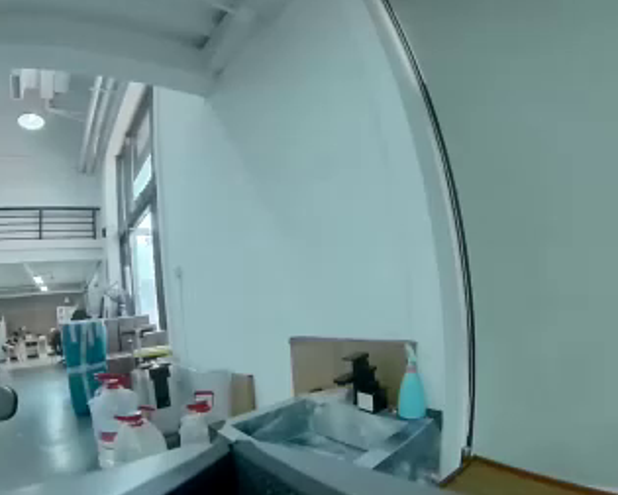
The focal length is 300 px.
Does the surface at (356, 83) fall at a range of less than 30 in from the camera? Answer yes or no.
No
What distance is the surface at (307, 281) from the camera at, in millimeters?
Approx. 1281 mm
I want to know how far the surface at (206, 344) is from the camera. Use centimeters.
Approx. 191.4 cm
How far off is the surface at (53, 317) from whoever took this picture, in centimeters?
Approx. 476.0 cm
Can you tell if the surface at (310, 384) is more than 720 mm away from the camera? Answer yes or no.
Yes
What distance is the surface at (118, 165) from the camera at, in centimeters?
Approx. 549.0 cm
